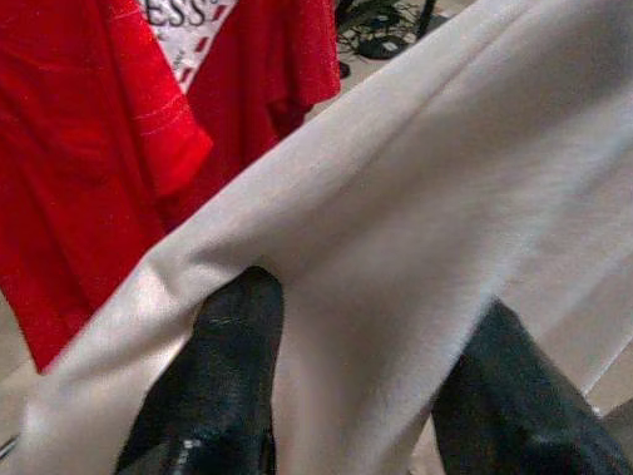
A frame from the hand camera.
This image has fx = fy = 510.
<question>Distance from camera to the spot at pixel (112, 204): does it exceed 20 centimetres? (Y/N)</question>
<answer>Y.</answer>
<question>The spot at pixel (419, 311) — depth in centimetres? Round it. Digits only.</question>
<answer>8</answer>
<question>So how far is the spot at pixel (419, 311) from the spot at pixel (332, 199) in centimetres? Round it. Digits only.</question>
<answer>2</answer>
<question>how far away is the spot at pixel (507, 132) from the camera in this shot
Report lengths in centimetres. Round it. Digits only.</question>
<answer>7</answer>
